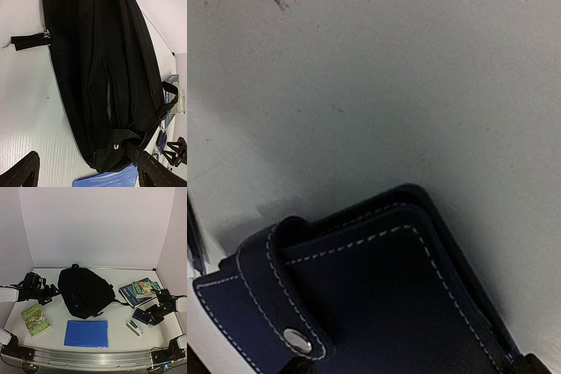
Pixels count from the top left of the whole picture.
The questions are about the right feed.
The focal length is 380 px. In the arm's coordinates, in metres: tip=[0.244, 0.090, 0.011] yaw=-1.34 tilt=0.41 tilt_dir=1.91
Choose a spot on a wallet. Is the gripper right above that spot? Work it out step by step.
Wallet: at (382, 314)
Where the gripper would land: (431, 360)
Error right in the image ≈ -0.014 m
Error up in the image ≈ 0.016 m
Image right, in the arm's axes = (cos(yaw), sin(yaw)) = (cos(-1.34), sin(-1.34)) = (0.229, -0.973)
Image up, in the arm's axes = (-sin(yaw), cos(yaw)) = (0.973, 0.229)
Move = error right × image right + error up × image up = -0.014 × (0.229, -0.973) + 0.016 × (0.973, 0.229) = (0.012, 0.017) m
Target = tip + move = (0.244, 0.090) + (0.012, 0.017) = (0.256, 0.107) m
Length of the move = √(0.012² + 0.017²) = 0.021 m
Lined up (within 0.02 m)? 0.021 ≥ 0.02, so no
